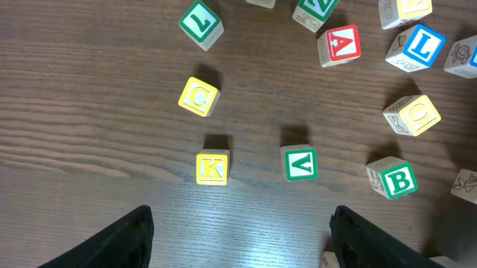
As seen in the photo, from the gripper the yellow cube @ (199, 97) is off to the left.
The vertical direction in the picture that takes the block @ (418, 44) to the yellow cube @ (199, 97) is down.
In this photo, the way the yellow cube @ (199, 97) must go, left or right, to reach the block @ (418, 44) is right.
